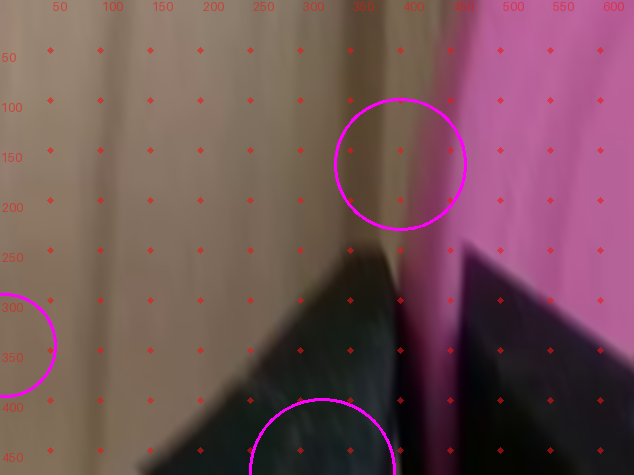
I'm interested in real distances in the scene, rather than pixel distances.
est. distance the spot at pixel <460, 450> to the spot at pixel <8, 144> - 8 centimeters
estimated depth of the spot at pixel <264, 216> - 16 centimeters
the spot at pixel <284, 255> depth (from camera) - 16 centimeters
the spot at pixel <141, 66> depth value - 15 centimeters
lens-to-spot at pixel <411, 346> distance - 10 centimeters
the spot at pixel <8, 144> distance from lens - 15 centimeters
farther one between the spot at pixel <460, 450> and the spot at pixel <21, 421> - the spot at pixel <21, 421>
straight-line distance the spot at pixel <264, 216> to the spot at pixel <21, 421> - 5 centimeters
